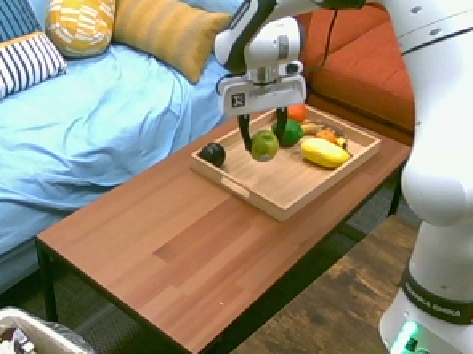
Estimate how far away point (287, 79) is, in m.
1.399
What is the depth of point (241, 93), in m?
1.400
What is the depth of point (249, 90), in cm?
140.2
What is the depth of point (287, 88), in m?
1.422
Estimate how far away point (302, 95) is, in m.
1.434
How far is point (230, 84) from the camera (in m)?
1.392
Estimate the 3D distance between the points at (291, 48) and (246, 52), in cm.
10.1
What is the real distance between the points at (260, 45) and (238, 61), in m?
0.054
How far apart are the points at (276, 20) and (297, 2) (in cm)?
5.7
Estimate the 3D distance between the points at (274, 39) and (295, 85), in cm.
20.8
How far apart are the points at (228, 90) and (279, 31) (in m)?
0.193
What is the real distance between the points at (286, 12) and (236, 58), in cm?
16.0
